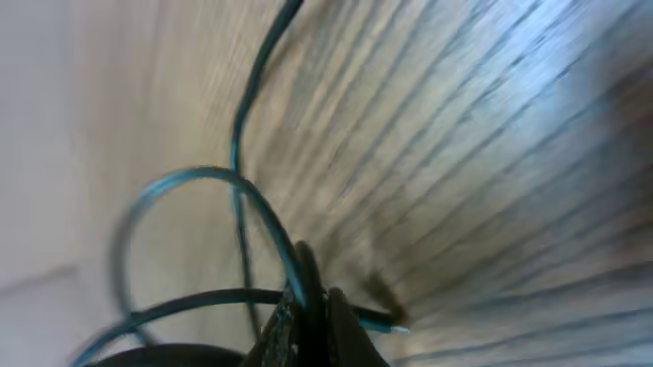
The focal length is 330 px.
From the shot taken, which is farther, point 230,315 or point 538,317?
point 230,315

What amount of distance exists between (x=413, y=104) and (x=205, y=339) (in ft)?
0.93

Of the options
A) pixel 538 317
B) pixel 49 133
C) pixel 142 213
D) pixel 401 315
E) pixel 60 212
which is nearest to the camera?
pixel 538 317

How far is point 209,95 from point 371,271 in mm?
124

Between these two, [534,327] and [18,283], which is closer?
[534,327]

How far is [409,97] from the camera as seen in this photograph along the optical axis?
100 millimetres

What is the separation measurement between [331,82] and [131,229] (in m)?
0.34

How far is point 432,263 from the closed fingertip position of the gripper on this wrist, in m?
0.04

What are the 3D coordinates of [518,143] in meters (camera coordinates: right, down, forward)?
(0.049, -0.010, 0.083)

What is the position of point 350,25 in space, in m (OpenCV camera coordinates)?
(0.009, -0.051, 0.107)

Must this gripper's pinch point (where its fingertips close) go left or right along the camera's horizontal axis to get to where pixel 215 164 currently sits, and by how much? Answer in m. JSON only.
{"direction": "left", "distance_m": 0.063}

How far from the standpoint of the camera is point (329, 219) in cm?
13.9

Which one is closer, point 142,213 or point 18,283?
point 142,213

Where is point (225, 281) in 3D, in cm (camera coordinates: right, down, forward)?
(-6.7, 6.9, 22.8)

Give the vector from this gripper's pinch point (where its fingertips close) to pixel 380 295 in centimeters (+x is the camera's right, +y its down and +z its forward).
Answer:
(2.3, 1.0, 3.6)

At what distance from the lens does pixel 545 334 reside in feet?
0.30

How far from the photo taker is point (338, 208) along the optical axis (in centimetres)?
13.4

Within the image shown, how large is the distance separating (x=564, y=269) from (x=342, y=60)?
89mm

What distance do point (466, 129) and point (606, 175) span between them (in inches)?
1.27

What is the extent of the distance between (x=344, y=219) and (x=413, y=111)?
0.172 feet

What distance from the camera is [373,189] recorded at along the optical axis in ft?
0.39

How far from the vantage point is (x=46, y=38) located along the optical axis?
32.1 cm

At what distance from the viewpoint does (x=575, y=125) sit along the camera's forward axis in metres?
0.07

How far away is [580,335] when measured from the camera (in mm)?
85

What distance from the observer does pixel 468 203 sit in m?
0.10

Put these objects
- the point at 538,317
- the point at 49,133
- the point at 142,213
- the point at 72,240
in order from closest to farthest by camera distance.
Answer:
the point at 538,317
the point at 142,213
the point at 49,133
the point at 72,240

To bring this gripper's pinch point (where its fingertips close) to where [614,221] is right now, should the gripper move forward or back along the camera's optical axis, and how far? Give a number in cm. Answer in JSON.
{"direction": "back", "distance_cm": 2.1}
